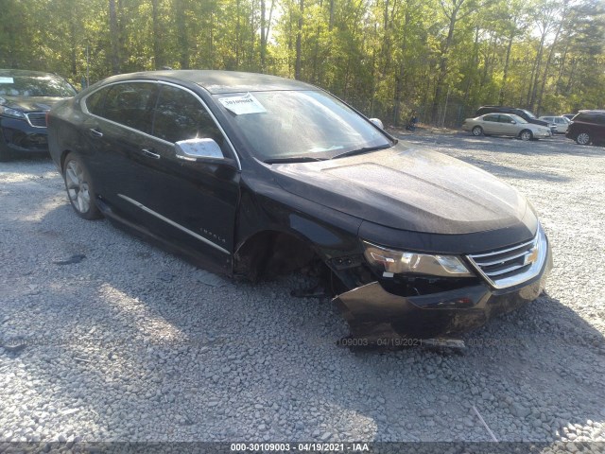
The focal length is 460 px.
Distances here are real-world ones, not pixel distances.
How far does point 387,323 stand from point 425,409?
496 millimetres

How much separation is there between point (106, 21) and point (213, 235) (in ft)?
75.5

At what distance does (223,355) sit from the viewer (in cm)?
285

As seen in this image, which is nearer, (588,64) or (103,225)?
(103,225)

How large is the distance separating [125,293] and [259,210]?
1.37 m

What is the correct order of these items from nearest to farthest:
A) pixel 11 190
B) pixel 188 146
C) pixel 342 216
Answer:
pixel 342 216 < pixel 188 146 < pixel 11 190

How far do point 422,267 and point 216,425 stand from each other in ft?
4.36

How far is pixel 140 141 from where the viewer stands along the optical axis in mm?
3936

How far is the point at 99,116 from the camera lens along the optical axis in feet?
15.0

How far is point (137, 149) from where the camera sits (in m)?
3.94

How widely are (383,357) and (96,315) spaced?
6.54 feet

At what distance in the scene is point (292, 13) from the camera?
1072 inches

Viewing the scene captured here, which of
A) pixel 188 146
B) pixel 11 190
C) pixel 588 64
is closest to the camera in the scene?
pixel 188 146

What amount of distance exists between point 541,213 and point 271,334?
15.9 ft

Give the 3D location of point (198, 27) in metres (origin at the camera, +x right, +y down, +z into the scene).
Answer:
(-5.19, -9.89, 22.72)

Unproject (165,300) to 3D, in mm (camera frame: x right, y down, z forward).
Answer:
(-1036, 556, 3467)

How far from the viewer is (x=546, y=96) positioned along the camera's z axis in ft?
166

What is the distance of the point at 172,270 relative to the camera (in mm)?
3975

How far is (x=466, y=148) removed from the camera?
56.9 feet

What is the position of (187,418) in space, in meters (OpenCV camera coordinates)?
(-0.58, 0.97, 2.32)

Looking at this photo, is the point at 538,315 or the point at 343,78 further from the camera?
the point at 343,78

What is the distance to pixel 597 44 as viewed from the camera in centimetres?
4431

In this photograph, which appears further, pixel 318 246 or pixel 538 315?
pixel 538 315
